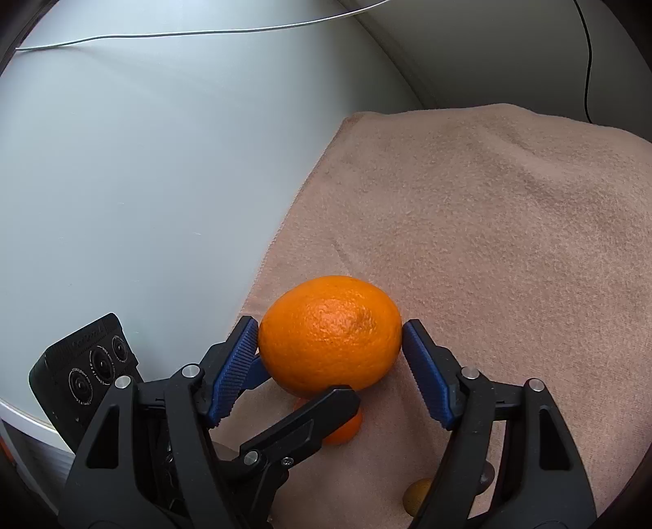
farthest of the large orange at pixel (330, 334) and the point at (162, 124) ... the point at (162, 124)
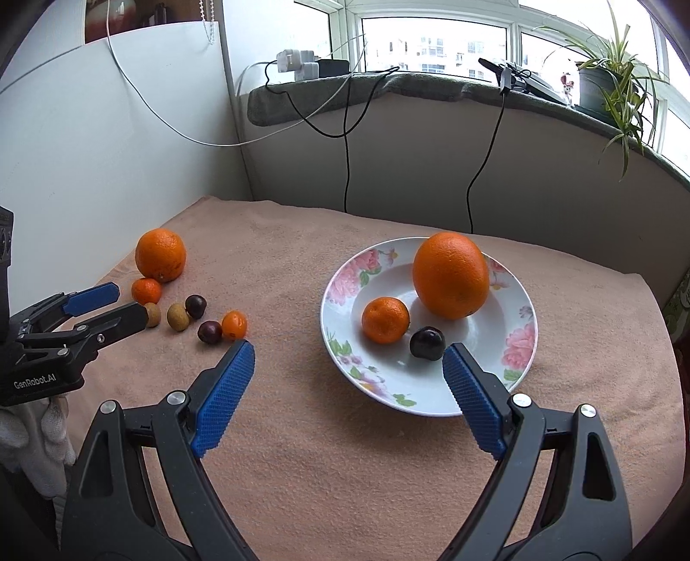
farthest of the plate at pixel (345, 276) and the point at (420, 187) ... the point at (420, 187)
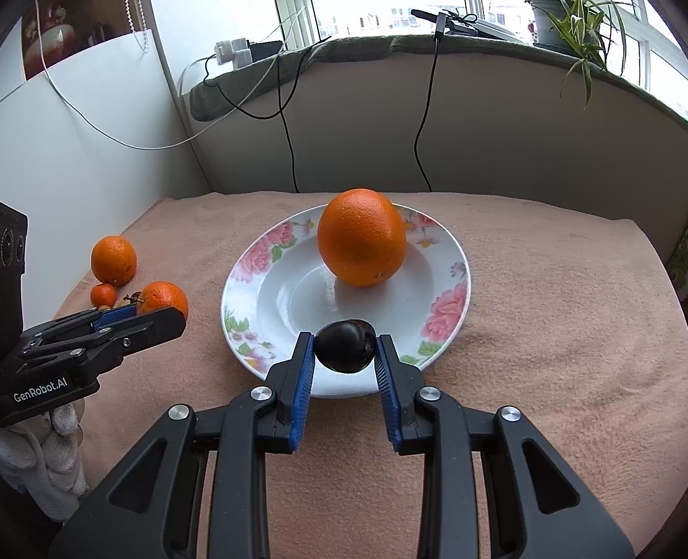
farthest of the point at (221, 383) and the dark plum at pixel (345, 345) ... the point at (221, 383)
